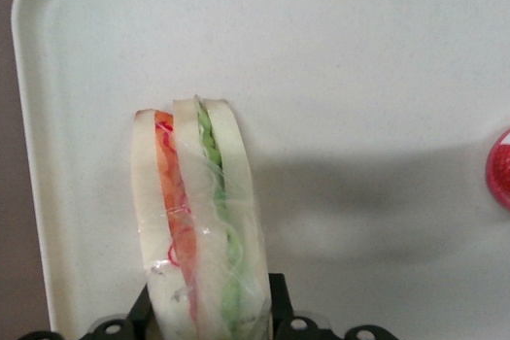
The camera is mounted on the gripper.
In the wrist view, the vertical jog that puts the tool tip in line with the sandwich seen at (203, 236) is 3.0 cm up.
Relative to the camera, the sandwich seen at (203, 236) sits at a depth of 12.9 cm.
